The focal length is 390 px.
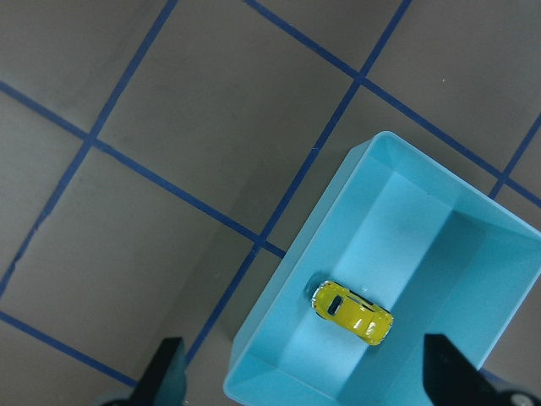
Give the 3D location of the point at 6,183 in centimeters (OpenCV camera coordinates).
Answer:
(-31.5, -2.3, 46.4)

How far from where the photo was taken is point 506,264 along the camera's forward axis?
0.465 metres

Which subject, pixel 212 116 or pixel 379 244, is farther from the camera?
pixel 379 244

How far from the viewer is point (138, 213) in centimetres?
48.2

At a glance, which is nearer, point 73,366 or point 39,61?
point 39,61

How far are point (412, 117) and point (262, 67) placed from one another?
19.9 centimetres

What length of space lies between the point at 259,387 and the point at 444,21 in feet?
1.627

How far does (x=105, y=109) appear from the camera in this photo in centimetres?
46.6

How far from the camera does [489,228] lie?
0.496m

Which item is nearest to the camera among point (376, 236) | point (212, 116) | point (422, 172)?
point (422, 172)

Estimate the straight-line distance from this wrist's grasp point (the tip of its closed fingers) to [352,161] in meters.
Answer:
0.307

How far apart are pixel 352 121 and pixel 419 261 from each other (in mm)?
203

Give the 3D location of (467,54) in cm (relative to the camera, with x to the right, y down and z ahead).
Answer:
(24.8, -18.9, 49.9)

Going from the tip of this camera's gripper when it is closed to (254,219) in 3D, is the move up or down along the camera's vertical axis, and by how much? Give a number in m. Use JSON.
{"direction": "up", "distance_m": 0.037}

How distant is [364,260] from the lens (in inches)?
20.11

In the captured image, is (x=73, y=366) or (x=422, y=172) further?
(x=73, y=366)

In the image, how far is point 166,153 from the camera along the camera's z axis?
1.568ft

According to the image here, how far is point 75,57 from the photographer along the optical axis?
45.7cm

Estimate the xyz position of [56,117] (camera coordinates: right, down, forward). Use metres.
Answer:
(-0.254, -0.100, 0.462)

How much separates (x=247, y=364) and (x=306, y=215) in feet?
0.648

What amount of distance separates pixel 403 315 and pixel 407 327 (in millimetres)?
18

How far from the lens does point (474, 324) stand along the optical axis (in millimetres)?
461

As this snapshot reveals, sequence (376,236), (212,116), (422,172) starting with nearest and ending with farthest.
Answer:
(422,172) < (212,116) < (376,236)

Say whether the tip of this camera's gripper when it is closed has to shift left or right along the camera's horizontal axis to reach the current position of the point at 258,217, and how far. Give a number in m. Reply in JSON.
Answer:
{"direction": "left", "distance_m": 0.029}

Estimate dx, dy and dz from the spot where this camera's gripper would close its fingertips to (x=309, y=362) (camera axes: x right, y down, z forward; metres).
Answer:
(0.038, 0.152, 0.357)

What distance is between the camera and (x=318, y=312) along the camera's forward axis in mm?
489

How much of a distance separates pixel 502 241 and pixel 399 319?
16.2 cm
